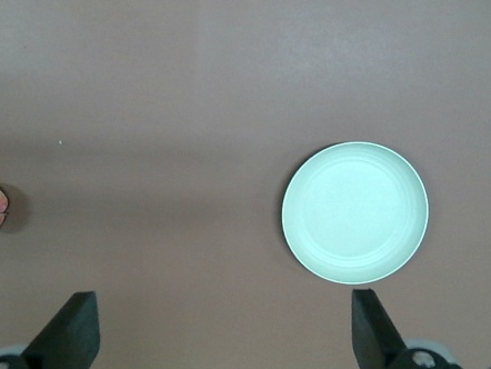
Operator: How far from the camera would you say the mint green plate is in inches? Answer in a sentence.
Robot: The mint green plate sits 26.3 inches from the camera.
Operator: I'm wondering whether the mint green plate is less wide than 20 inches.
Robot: Yep
